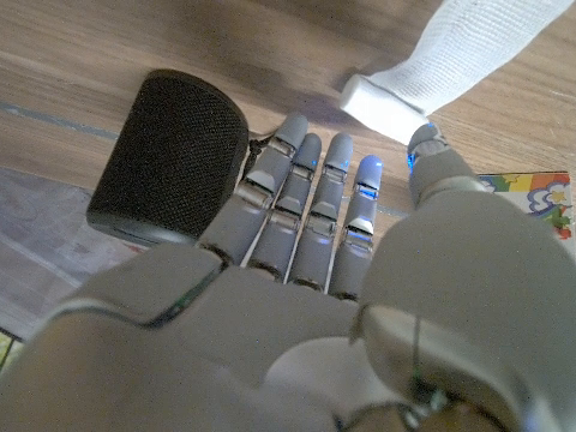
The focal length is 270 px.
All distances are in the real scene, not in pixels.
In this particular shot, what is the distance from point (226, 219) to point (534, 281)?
0.089m

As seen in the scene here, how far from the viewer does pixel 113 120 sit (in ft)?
0.882

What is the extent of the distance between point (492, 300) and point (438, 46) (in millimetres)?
120

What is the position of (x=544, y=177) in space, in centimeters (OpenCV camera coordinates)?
(18.4, -2.6, 17.0)

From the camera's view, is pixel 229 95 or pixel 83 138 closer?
pixel 229 95

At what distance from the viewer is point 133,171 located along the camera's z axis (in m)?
0.167

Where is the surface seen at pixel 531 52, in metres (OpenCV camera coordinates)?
(0.108, -0.067, 0.108)

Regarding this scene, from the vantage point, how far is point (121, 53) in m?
0.184

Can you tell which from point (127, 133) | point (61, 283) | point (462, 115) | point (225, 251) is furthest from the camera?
point (61, 283)

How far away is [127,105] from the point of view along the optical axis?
9.35 inches

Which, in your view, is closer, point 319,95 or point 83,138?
point 319,95

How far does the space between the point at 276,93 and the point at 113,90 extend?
13.4 centimetres

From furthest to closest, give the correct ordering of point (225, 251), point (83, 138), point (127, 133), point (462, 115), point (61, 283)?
point (61, 283), point (83, 138), point (127, 133), point (462, 115), point (225, 251)

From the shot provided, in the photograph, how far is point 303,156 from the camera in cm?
13.2

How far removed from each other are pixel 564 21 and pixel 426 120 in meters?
0.068

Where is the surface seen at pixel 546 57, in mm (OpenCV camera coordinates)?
(116, -66, 107)

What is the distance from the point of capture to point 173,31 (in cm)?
15.7

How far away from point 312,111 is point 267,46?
0.048m

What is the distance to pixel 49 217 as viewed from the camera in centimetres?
51.4

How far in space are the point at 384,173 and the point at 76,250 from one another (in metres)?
0.527

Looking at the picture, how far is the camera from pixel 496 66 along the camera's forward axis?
0.384 feet

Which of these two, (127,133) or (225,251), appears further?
(127,133)

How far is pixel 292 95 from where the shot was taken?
175 mm
